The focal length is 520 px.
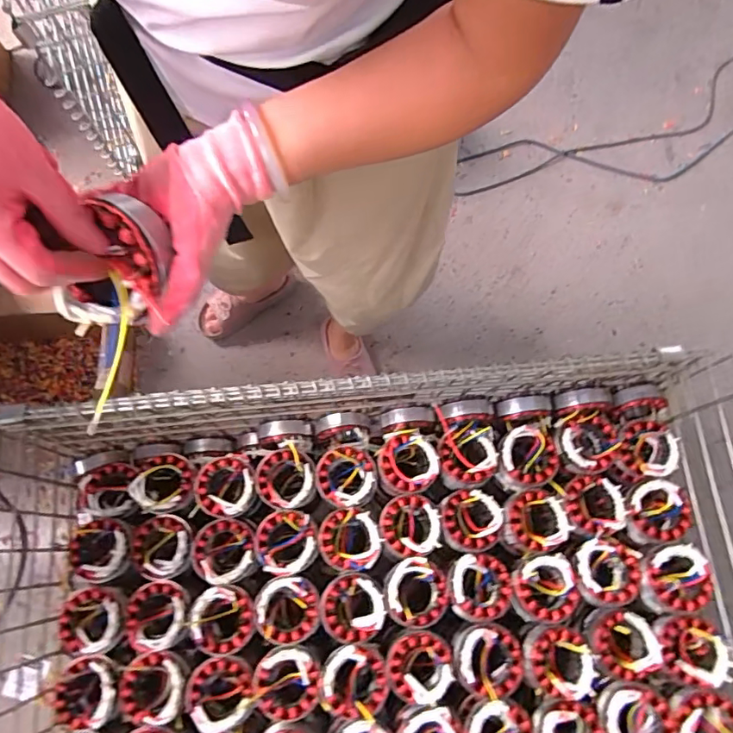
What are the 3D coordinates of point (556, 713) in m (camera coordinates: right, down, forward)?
(0.246, 0.449, 0.667)

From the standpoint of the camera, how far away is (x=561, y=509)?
29.07 inches

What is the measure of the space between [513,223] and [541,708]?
1047 mm

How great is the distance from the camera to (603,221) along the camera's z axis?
134.0cm

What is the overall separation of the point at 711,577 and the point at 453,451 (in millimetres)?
373

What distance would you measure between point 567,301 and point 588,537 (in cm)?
68.0

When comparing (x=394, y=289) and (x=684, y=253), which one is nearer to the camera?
(x=394, y=289)

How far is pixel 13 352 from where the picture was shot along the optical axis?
1.201 metres

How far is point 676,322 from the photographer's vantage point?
1.210 metres

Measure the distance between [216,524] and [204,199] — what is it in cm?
53.5

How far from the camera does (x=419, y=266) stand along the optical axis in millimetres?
799

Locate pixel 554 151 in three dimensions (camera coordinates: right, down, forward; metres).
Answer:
(0.501, -0.575, 1.376)

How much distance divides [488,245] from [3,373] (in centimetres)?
119.4

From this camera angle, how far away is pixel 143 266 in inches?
13.42

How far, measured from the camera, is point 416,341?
123.2 cm

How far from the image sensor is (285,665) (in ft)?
2.367

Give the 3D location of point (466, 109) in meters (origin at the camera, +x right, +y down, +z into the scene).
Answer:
(0.066, -0.170, 0.341)

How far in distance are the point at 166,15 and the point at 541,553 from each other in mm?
729

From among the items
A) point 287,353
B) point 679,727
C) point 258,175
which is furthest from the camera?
point 287,353

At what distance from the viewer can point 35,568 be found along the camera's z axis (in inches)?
45.30

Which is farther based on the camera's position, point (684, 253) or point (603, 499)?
point (684, 253)

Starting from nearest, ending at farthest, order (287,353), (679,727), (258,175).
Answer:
1. (258,175)
2. (679,727)
3. (287,353)

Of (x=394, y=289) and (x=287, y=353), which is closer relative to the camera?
(x=394, y=289)
